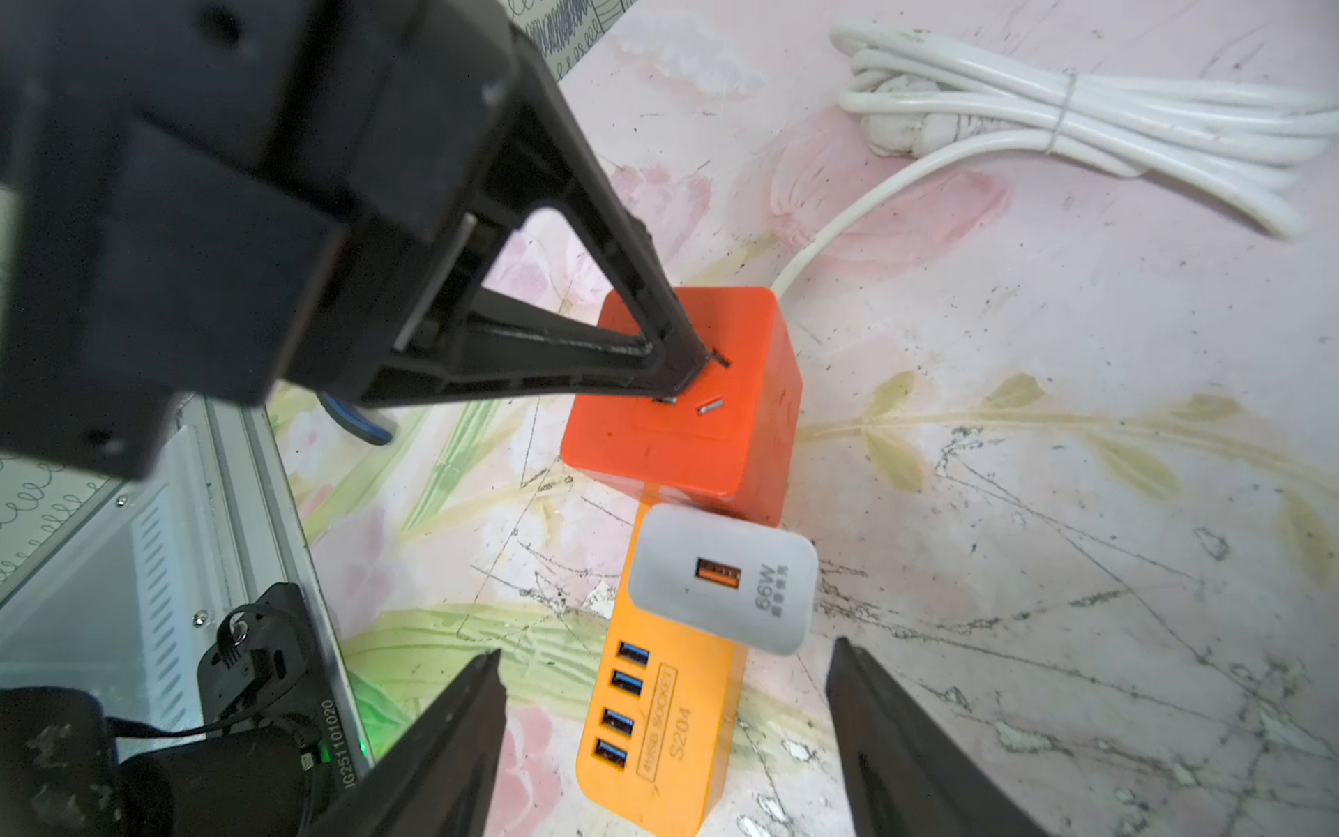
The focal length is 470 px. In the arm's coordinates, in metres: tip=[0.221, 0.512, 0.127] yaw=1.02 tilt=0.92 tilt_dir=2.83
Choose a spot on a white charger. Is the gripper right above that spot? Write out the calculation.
White charger: at (726, 577)
Where the gripper would land: (732, 662)
Gap right in the picture: about 0.008 m
Gap up in the picture: about 0.021 m
Picture right, in the arm's axes = (cos(yaw), sin(yaw)) = (cos(1.02), sin(1.02)) = (0.523, 0.852)
Picture up, in the arm's axes = (-sin(yaw), cos(yaw)) = (-0.852, 0.523)
Move = gap right * picture right + gap up * picture up = 0.008 * (0.523, 0.852) + 0.021 * (-0.852, 0.523) = (-0.014, 0.018) m
New position = tip + move = (0.221, 0.512) + (-0.014, 0.018) = (0.207, 0.530) m
Length of the move = sqrt((-0.014)^2 + 0.018^2) = 0.023 m
Lined up (within 0.02 m)? 0.023 >= 0.02, so no
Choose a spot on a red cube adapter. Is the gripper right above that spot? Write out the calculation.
Red cube adapter: at (687, 429)
Where the gripper would land: (732, 662)
Gap right in the picture: about -0.001 m
Gap up in the picture: about 0.061 m
Picture right, in the arm's axes = (cos(yaw), sin(yaw)) = (cos(1.02), sin(1.02)) = (0.523, 0.852)
Picture up, in the arm's axes = (-sin(yaw), cos(yaw)) = (-0.852, 0.523)
Move = gap right * picture right + gap up * picture up = -0.001 * (0.523, 0.852) + 0.061 * (-0.852, 0.523) = (-0.052, 0.031) m
New position = tip + move = (0.221, 0.512) + (-0.052, 0.031) = (0.169, 0.543) m
Length of the move = sqrt((-0.052)^2 + 0.031^2) = 0.061 m
Lined up (within 0.02 m)? 0.061 >= 0.02, so no
